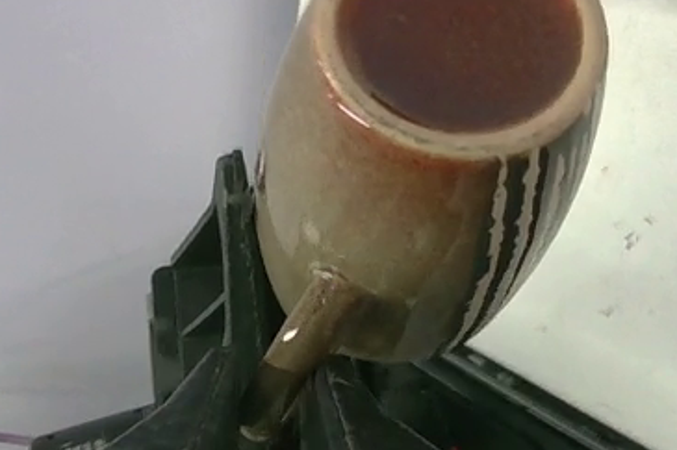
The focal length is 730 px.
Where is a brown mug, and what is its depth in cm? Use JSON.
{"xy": [433, 115], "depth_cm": 10.3}
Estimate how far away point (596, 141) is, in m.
0.41
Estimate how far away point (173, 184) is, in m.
0.70
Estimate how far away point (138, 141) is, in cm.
66.6
